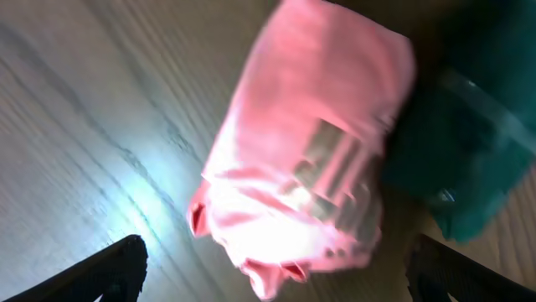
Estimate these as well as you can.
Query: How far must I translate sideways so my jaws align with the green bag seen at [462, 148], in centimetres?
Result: right 14.4 centimetres
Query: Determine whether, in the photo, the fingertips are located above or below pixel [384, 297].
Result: above
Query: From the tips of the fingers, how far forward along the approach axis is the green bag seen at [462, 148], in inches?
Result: 4.4 inches
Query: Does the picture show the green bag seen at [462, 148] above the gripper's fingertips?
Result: yes
